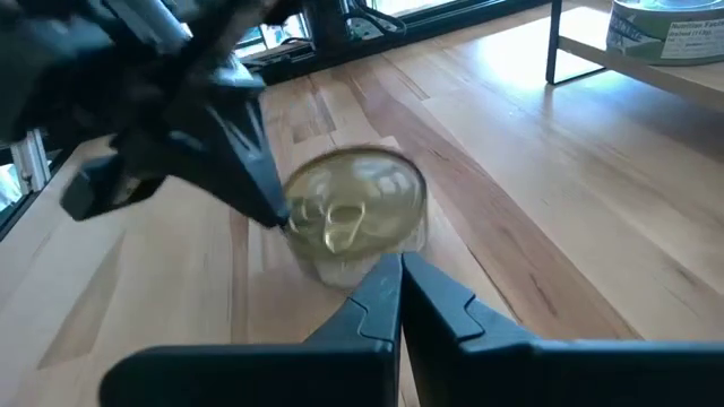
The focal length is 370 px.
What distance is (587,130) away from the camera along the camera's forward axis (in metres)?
0.279

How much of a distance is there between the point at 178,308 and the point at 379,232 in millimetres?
137

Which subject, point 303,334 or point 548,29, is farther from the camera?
point 548,29

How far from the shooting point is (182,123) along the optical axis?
171mm

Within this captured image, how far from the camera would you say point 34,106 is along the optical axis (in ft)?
0.458

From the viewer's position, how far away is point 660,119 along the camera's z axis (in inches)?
10.68

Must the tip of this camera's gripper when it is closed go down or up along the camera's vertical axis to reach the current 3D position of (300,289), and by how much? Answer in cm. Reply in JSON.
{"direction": "down", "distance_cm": 3.1}

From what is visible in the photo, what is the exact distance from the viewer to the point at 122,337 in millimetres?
212

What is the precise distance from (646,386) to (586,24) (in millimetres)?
370

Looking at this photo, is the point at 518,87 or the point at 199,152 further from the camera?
the point at 518,87

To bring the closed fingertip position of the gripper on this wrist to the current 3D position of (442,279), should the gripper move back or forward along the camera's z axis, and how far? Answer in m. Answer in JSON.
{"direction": "back", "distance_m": 0.025}

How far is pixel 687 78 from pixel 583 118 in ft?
0.240

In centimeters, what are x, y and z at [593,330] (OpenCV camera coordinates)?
(10.1, 5.7, 16.5)

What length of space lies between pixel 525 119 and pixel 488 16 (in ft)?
0.943

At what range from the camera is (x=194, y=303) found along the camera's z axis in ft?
0.731

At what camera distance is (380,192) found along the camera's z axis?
198 mm

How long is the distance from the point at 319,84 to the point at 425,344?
0.429m

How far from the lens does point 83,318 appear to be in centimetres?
23.1

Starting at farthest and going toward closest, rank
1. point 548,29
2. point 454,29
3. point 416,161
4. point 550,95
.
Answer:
point 454,29, point 548,29, point 550,95, point 416,161

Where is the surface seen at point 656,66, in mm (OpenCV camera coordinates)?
(189, -91, 240)

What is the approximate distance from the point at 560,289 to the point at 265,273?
6.58 inches

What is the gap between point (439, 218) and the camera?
0.238m

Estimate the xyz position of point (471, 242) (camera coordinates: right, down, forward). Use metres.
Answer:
(0.060, 0.022, 0.218)

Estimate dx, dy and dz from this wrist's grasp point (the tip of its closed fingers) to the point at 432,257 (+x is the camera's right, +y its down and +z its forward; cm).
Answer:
(2.6, 1.2, 10.6)

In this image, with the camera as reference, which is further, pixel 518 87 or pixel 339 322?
pixel 518 87

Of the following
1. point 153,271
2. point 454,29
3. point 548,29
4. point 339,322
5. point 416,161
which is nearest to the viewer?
point 339,322

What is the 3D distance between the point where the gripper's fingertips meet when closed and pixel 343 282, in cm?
8.7
